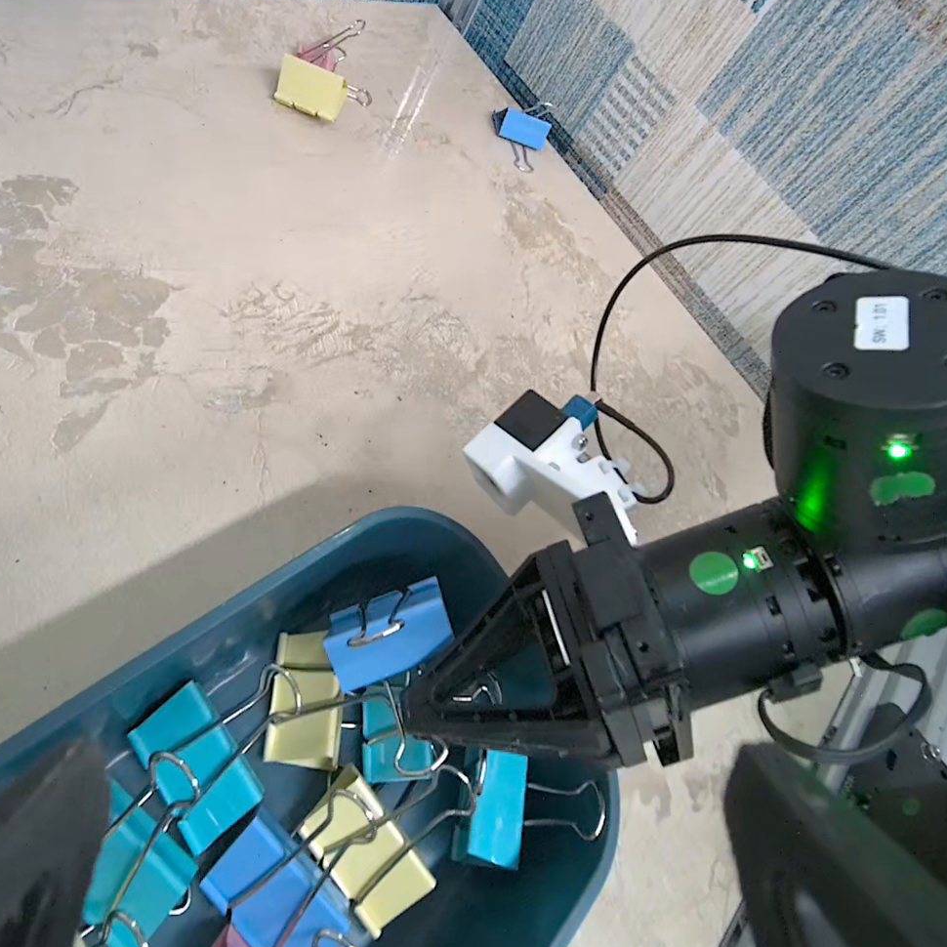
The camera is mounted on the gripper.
Camera frame vertical offset sign from the gripper's centerline for the dark teal storage box located at x=478, y=940 = down
end effector approach offset of the dark teal storage box located at x=478, y=940 (centimeters) = 7.9
fingers to the blue clip located at x=381, y=635 forward along the gripper's pointing direction (centimeters) = 14.6
